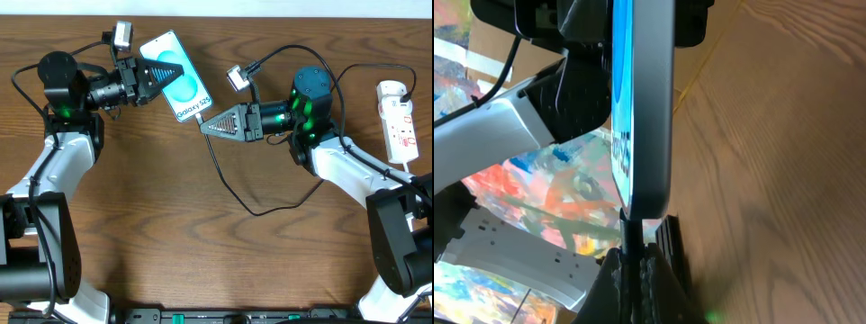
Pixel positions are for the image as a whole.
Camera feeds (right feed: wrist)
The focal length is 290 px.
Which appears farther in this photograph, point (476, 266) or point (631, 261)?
point (476, 266)

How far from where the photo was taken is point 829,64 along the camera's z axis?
0.385 meters

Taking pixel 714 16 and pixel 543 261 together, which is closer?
pixel 543 261

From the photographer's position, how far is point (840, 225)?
0.297 metres

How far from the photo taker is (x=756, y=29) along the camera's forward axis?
0.591m

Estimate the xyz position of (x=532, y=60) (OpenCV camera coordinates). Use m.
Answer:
(-0.318, -0.274, 0.761)

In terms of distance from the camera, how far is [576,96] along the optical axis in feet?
0.750

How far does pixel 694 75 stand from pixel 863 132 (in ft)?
1.824

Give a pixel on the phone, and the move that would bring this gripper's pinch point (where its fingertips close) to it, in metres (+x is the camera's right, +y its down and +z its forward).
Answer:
(647, 108), offset (0.008, -0.043, -0.045)

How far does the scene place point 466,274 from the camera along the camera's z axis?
52.67 inches

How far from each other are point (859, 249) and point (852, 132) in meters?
0.122

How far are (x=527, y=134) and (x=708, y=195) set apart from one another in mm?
369

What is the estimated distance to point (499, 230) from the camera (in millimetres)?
356

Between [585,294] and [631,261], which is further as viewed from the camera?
[585,294]

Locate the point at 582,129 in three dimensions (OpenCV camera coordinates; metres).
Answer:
(-0.057, -0.027, 0.243)

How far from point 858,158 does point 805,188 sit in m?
0.062

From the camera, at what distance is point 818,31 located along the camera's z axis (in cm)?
42.5

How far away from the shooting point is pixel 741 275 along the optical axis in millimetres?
393
